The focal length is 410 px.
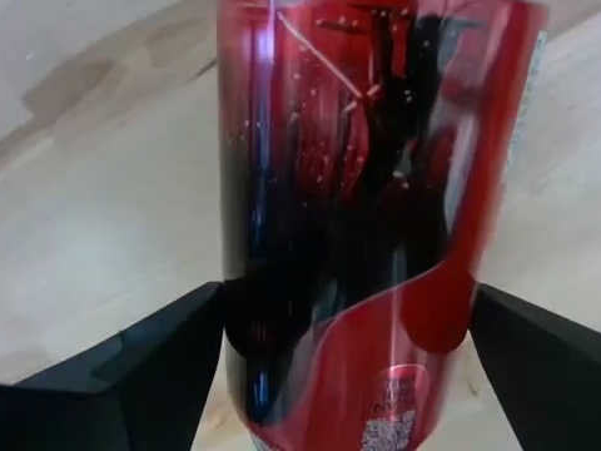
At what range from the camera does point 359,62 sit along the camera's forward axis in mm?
71

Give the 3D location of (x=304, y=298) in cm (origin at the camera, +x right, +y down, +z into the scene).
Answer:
(0.1, 1.5, 8.5)

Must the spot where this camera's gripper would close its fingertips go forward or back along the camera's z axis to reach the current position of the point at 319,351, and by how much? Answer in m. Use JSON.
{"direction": "back", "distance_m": 0.022}

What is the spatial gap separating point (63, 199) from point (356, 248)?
0.11 m

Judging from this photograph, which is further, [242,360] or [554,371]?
[242,360]

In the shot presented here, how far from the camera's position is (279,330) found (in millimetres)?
89

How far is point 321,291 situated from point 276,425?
1.46 inches

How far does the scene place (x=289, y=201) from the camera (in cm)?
8.1

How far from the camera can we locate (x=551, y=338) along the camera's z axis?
0.241 feet

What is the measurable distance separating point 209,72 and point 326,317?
0.08 m

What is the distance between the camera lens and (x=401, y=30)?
70mm

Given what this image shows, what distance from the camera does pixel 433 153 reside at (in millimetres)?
77

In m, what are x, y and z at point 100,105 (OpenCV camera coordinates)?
(-0.060, -0.036, 0.122)

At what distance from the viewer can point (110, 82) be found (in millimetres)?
119

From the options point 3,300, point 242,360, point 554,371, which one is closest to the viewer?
point 554,371

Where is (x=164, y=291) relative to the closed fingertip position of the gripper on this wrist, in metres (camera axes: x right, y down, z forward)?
(-0.062, 0.003, 0.038)

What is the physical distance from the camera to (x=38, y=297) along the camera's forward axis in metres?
0.15

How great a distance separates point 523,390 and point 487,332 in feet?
0.05

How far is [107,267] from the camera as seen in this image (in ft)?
0.47

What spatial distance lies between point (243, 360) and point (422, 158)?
61mm

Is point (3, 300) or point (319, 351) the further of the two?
point (3, 300)

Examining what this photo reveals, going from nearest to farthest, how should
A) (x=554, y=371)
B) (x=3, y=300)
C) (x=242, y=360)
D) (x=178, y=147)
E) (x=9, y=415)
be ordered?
(x=9, y=415)
(x=554, y=371)
(x=242, y=360)
(x=178, y=147)
(x=3, y=300)

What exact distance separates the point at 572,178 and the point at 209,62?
11.5 centimetres

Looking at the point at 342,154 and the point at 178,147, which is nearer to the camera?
the point at 342,154

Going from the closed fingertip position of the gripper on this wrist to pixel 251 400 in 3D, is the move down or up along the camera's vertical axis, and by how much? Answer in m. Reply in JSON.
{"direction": "down", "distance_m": 0.022}

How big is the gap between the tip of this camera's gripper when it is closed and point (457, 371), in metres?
0.08

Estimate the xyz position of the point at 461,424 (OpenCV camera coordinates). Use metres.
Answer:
(0.068, 0.084, 0.167)
